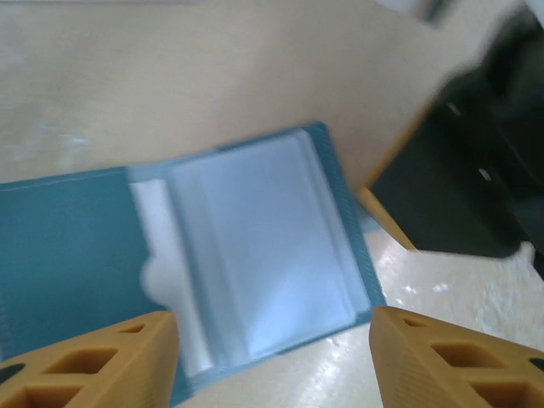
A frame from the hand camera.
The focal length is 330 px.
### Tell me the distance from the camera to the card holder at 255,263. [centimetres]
Approx. 16.2cm

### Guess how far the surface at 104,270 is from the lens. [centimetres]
Approx. 14.8cm

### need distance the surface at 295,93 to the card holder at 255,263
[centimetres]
Approx. 9.2cm

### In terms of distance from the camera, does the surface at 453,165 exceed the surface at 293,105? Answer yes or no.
No

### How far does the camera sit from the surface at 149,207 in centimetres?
Approx. 15.7cm

